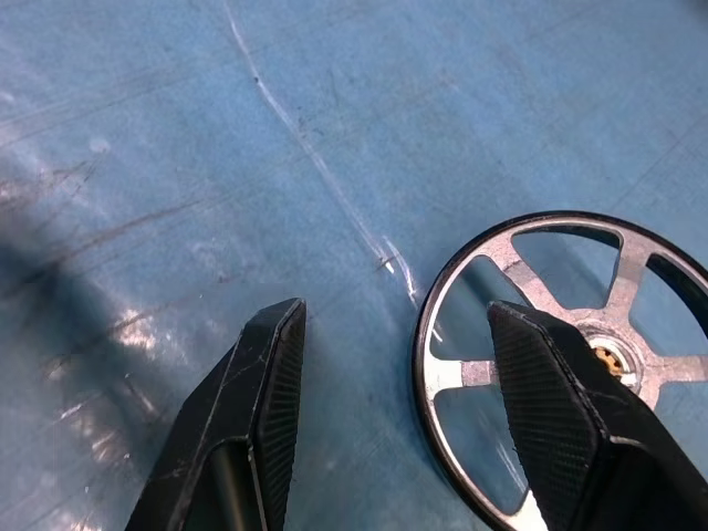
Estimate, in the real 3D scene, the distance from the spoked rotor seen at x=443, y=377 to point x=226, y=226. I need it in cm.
6.9 centimetres
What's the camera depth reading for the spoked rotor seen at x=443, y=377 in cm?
11.3 centimetres
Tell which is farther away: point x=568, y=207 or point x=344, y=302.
Point x=568, y=207
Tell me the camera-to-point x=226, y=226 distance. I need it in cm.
11.4 centimetres
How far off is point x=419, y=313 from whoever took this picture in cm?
11.9 centimetres
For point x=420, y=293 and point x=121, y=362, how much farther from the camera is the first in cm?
2.7 centimetres
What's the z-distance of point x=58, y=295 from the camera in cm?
9.7 centimetres
